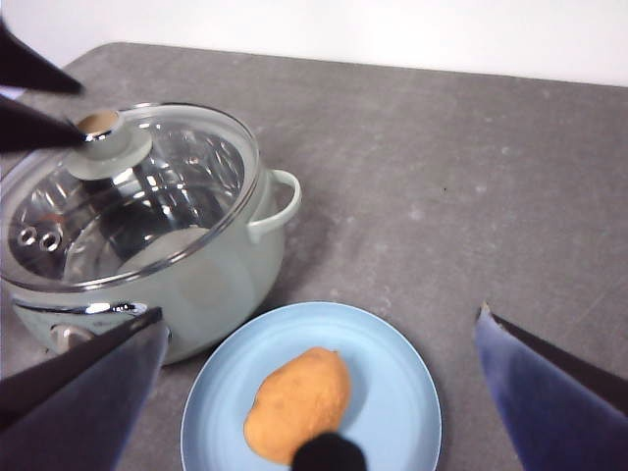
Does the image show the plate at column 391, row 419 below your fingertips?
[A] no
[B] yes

[B]

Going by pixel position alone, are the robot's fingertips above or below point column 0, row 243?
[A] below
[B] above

[A]

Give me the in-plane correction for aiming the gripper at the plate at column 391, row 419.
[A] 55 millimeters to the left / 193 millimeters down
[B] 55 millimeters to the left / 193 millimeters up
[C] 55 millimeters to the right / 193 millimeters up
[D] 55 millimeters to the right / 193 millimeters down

[D]

